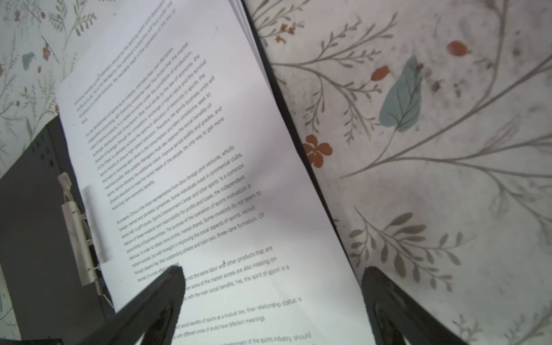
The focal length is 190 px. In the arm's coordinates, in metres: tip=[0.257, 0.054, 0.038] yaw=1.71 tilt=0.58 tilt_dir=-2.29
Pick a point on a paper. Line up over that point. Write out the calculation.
Paper: at (200, 195)
Going straight down, the gripper lands at: (288, 254)
Offset right in the picture ≈ -0.067 m
Offset up in the picture ≈ 0.030 m
Picture right, in the arm's axes = (cos(yaw), sin(yaw)) = (cos(1.71), sin(1.71)) = (-0.139, 0.990)
Picture up, in the arm's axes = (-sin(yaw), cos(yaw)) = (-0.990, -0.139)
Move = offset right × picture right + offset up × picture up = -0.067 × (-0.139, 0.990) + 0.030 × (-0.990, -0.139) = (-0.020, -0.071) m
New position = tip + move = (0.257, 0.054) + (-0.020, -0.071) = (0.237, -0.017) m
Distance to move = √((-0.020)² + (-0.071)²) = 0.074 m
Lined up to begin with (within 0.02 m)? 0.074 ≥ 0.02, so no
